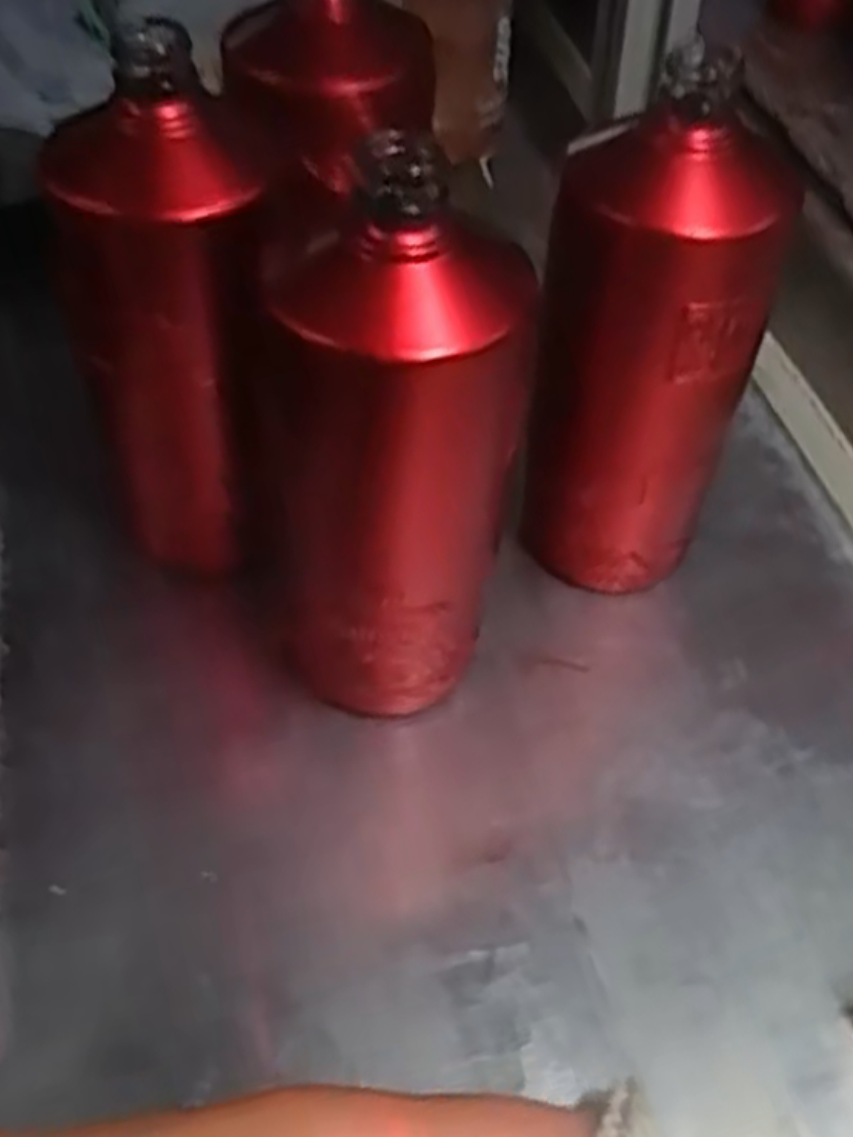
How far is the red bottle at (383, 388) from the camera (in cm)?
39.4
